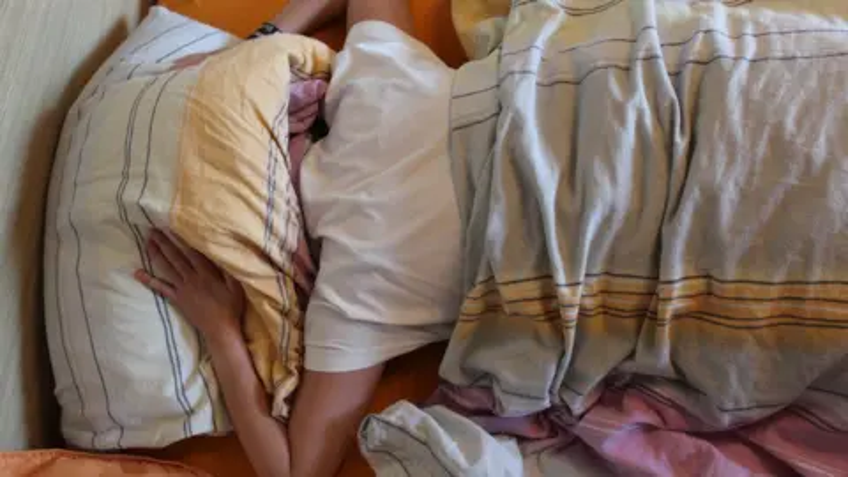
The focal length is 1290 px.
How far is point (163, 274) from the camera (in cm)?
183.4
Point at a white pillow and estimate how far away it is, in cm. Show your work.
Location: (94, 280)
Opposite edges: (122, 446), (151, 11)
Span in pixels = √((151 − 122)² + (446 − 11)²) = 436 px
Real span ≈ 61.7 cm
Depth = focal length × real span ÷ span in pixels = 1290 × 61.7 ÷ 436 = 182.6 cm
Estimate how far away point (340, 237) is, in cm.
183.5
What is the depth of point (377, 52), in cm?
195.2
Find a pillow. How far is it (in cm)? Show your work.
Location: (189, 193)
Opposite edges: (122, 447), (218, 30)
Span in pixels = √((218 − 122)² + (447 − 30)²) = 428 px
Real span ≈ 60.3 cm
Depth = focal length × real span ÷ span in pixels = 1290 × 60.3 ÷ 428 = 181.7 cm
